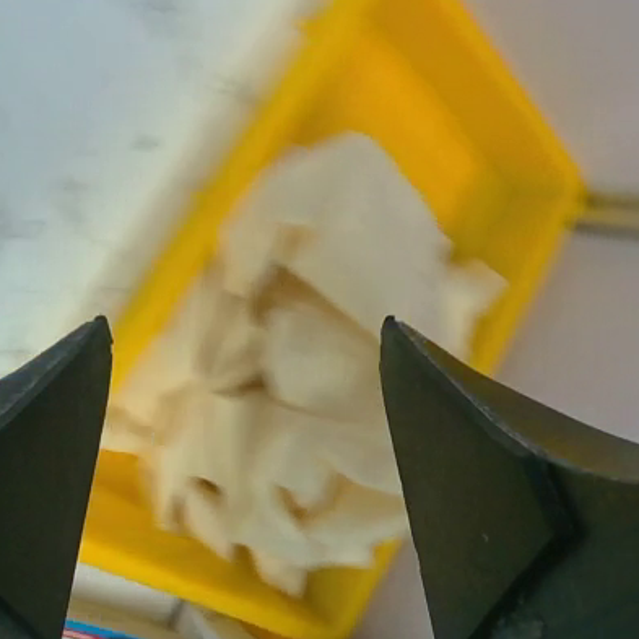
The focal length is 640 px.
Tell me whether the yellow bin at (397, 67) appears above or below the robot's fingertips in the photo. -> above
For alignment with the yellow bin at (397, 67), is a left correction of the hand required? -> no
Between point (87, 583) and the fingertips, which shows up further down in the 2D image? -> point (87, 583)
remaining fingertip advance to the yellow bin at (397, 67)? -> 11.3 in
